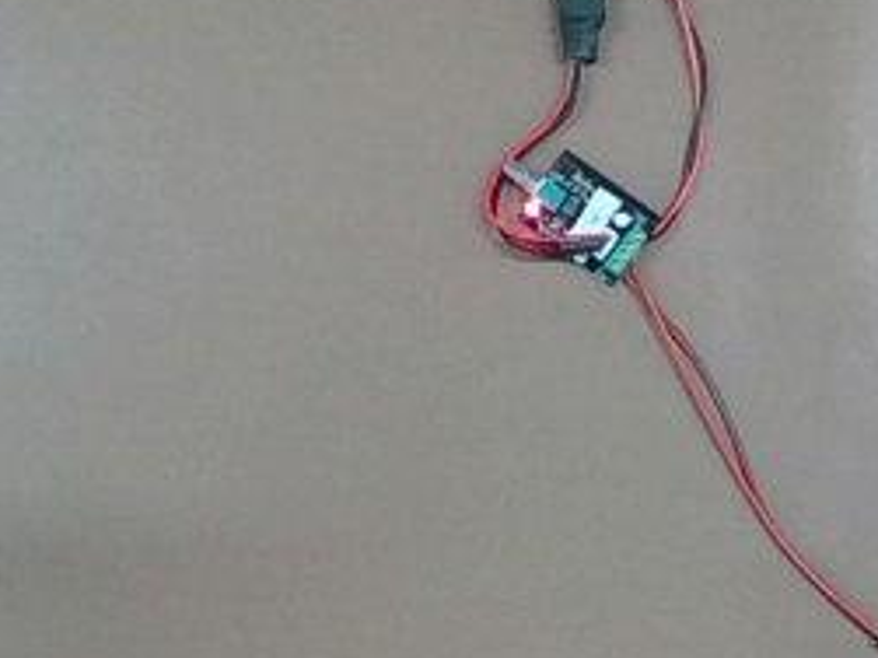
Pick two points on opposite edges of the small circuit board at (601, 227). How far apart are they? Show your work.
Physical size ≈ 5.0 cm
Opposite edges: (539, 183), (639, 254)
Apparent size = √((639 − 539)² + (254 − 183)²) = 123 px
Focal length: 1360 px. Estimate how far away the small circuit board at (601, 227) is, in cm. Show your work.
Depth = focal length × physical size / apparent size = 1360 × 5.0 / 123 = 55.3 cm
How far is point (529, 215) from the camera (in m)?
0.559
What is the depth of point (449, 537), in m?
0.576
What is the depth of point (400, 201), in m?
0.565
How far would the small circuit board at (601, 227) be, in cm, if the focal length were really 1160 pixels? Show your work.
Depth = focal length × physical size / apparent size = 1160 × 5.0 / 123 = 47.2 cm
